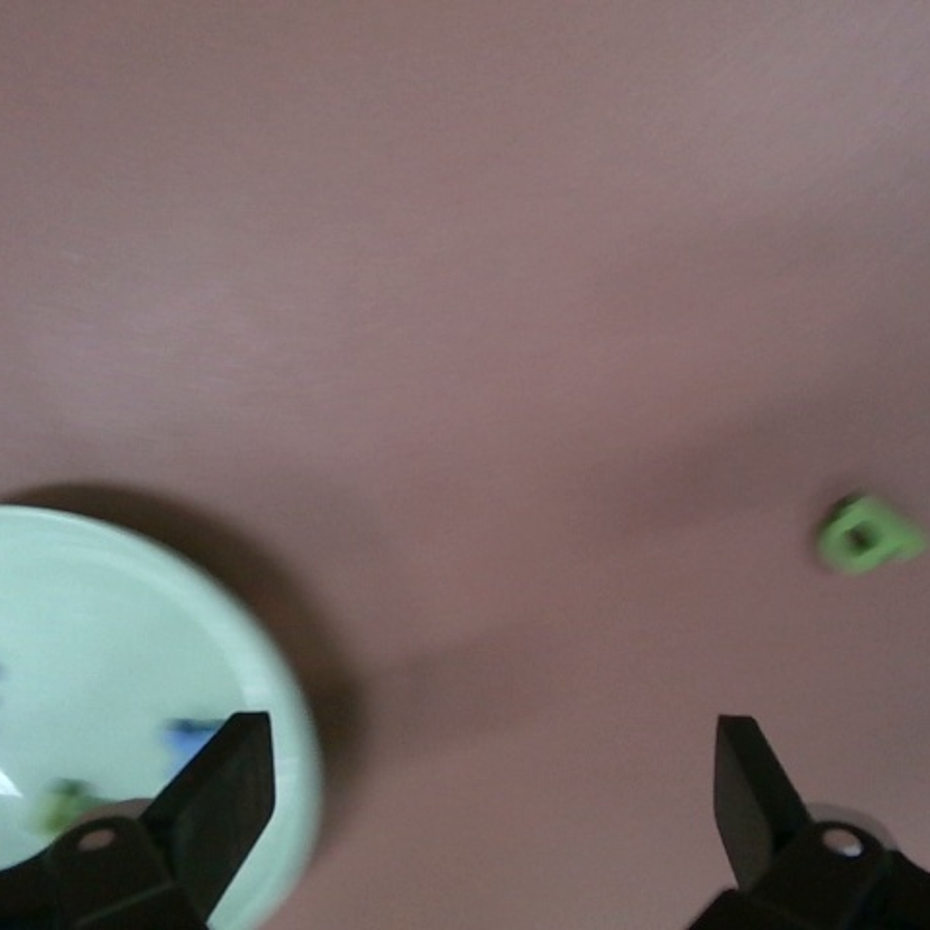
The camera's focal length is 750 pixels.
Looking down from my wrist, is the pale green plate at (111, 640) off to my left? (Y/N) Y
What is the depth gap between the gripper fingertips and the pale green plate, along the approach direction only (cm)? approx. 12.4 centimeters
